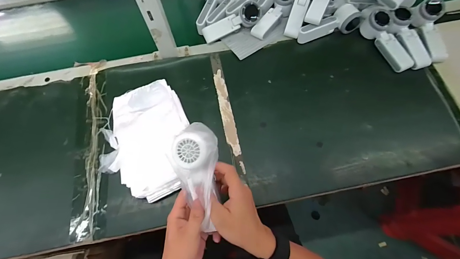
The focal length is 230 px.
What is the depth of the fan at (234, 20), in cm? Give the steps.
Edge pixels: (205, 40), (259, 6)
True span ≈ 17.1 cm
Span in the image = √((259 - 205)² + (40 - 6)²) = 64 px
Depth = focal length · true span / span in the image = 230 · 17.1 / 64 = 61.5 cm
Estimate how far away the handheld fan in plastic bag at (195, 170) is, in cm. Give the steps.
Edge pixels: (202, 123), (201, 230)
True span ≈ 16.4 cm
Span in the image = √((202 - 201)² + (230 - 123)²) = 107 px
Depth = focal length · true span / span in the image = 230 · 16.4 / 107 = 35.3 cm
